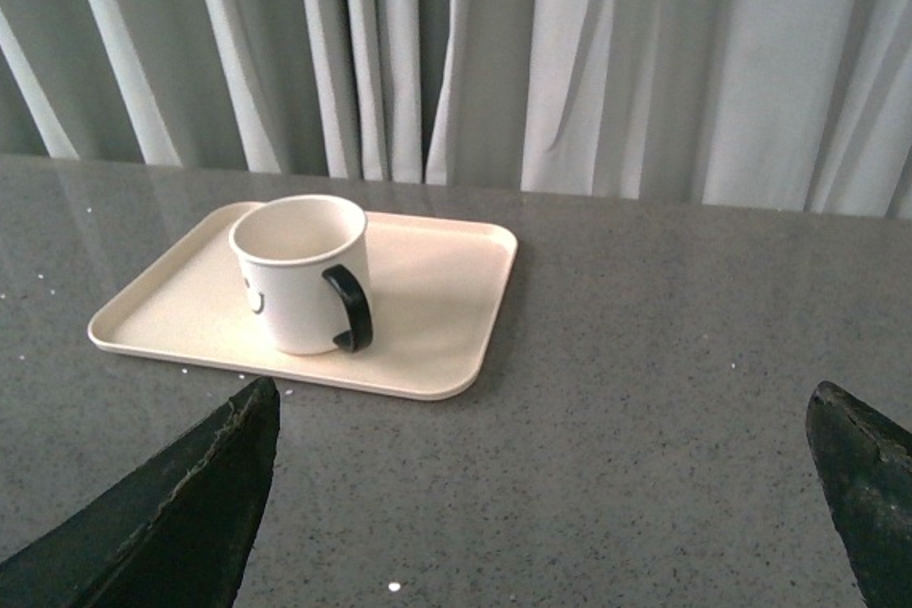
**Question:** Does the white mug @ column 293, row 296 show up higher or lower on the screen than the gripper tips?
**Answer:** higher

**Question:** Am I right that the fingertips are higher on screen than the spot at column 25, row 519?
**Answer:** yes

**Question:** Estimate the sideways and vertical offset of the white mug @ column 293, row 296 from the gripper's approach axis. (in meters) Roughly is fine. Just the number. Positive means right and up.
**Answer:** (-0.14, -0.17)

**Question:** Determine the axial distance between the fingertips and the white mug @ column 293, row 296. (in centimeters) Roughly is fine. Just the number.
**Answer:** 28

